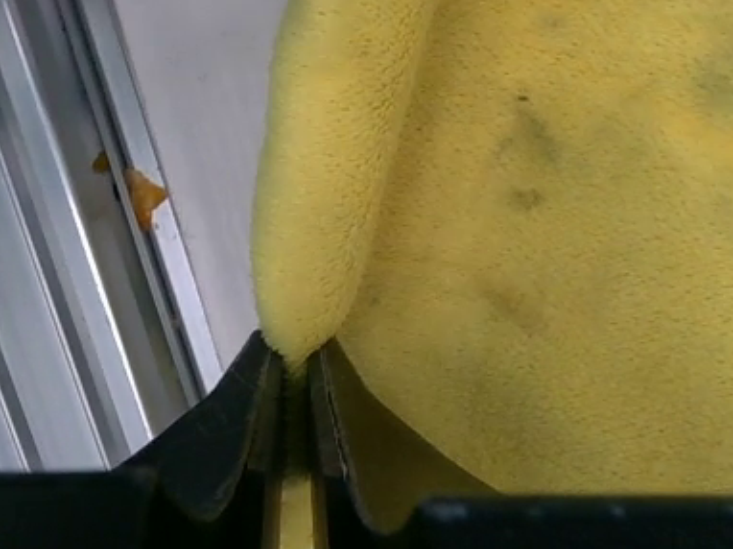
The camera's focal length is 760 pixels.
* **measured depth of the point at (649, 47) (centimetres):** 12.0
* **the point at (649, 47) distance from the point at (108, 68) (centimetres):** 12.1
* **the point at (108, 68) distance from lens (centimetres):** 17.6
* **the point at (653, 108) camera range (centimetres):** 12.3
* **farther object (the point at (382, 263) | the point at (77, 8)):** point at (77, 8)
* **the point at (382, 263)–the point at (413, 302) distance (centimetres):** 0.9
